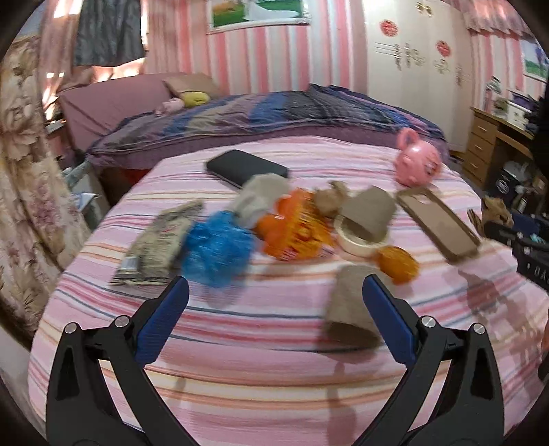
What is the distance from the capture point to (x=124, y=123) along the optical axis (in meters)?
1.211

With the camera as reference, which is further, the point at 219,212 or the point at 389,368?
the point at 219,212

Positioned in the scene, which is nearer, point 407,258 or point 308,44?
point 407,258

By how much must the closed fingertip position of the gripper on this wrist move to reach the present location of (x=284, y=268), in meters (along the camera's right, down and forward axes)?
(0.010, 0.013, 0.070)

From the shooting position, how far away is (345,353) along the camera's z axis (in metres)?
0.127

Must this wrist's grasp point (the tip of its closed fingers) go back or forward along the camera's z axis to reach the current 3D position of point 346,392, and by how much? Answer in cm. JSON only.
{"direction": "back", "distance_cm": 2.9}

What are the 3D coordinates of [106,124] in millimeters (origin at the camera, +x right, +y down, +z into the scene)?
(-1295, -726, 1135)

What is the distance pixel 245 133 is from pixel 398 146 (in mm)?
670

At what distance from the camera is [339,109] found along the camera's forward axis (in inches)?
33.68

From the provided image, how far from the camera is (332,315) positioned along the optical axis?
4.99 inches

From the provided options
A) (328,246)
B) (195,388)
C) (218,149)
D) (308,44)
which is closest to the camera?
(195,388)

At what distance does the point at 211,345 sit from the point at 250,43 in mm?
3023

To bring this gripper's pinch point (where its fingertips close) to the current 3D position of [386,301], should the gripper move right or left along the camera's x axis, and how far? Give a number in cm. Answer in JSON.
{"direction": "right", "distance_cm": 5.2}

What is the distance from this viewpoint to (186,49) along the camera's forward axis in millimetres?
2057

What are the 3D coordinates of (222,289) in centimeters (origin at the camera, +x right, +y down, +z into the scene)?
(-4.8, 6.5, 18.2)

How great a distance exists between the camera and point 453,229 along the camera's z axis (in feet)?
0.702

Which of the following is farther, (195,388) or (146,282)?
(146,282)

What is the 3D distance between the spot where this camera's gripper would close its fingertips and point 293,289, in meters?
0.059

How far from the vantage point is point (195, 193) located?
1.061ft

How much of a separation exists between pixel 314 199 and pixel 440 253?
0.172m

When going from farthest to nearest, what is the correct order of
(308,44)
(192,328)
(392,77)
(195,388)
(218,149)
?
(308,44)
(392,77)
(218,149)
(192,328)
(195,388)

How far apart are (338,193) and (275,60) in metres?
2.760

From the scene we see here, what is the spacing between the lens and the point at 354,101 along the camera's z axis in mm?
1168

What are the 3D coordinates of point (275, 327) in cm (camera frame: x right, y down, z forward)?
(0.1, 8.6, 15.0)

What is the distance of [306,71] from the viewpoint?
222.0 cm

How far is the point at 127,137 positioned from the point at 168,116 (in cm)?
39.0

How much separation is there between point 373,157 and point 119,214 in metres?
0.484
